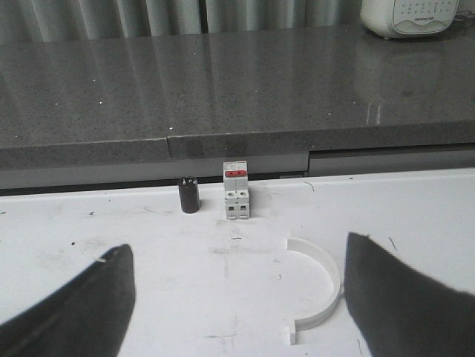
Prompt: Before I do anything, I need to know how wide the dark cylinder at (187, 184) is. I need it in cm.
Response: 2.7 cm

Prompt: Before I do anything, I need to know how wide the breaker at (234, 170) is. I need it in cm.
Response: 3.3 cm

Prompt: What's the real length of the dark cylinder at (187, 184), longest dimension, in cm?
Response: 5.6 cm

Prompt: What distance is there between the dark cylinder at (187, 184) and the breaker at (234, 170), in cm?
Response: 7.4 cm

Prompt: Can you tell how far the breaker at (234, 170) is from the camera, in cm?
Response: 52.3 cm

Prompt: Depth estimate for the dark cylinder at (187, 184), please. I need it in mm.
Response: 537 mm

